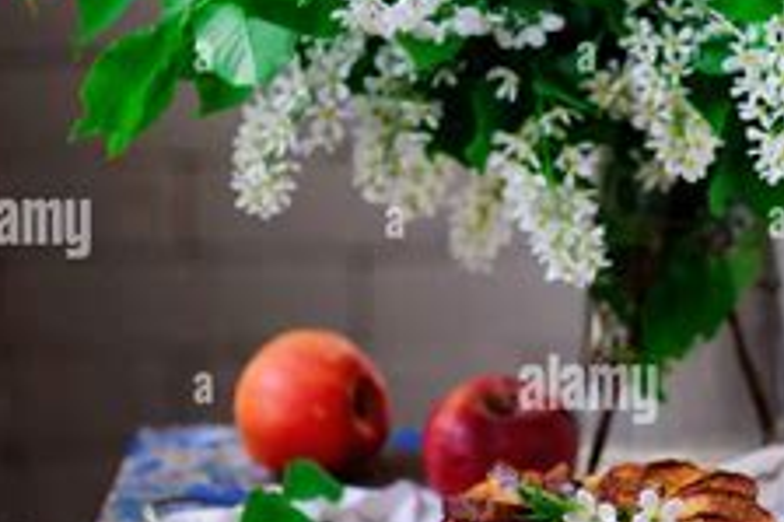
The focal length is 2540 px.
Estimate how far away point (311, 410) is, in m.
1.73
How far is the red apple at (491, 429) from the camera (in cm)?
167.6
